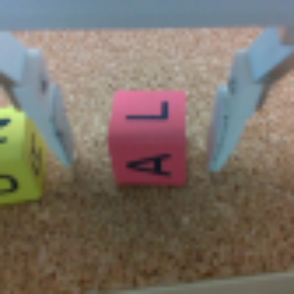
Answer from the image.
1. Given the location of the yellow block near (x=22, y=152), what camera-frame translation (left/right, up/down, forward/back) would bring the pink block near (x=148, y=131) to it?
left by 0.056 meters, down by 0.009 meters, back by 0.001 meters
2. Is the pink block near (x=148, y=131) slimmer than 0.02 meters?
no
